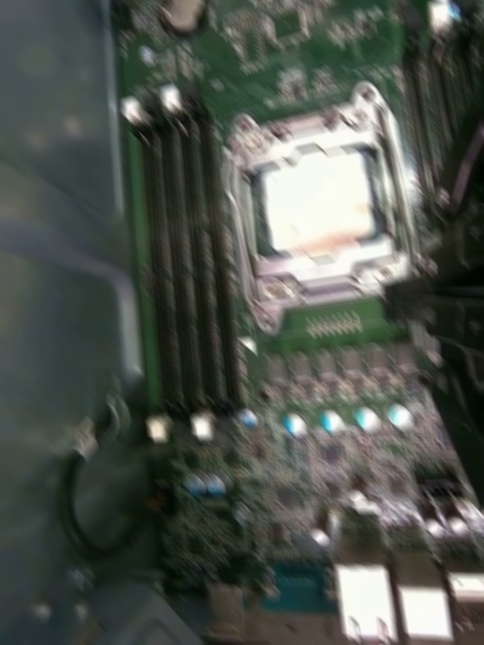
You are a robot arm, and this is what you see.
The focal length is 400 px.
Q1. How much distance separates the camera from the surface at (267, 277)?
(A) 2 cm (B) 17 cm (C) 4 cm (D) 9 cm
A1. B

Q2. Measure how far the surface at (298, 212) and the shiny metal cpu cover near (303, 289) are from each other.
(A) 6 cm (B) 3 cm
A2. B

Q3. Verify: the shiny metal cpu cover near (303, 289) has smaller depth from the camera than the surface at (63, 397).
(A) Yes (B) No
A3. B

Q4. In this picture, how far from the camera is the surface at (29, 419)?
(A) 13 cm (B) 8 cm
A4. A

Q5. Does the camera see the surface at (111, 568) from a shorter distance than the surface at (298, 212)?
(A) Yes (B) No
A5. A

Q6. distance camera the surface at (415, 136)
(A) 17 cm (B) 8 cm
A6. A

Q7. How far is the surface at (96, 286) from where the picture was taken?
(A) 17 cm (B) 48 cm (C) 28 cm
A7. A

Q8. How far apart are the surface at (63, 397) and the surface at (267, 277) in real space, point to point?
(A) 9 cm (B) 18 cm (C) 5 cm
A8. A

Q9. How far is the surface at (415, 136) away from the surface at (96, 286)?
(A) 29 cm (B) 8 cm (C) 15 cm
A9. C

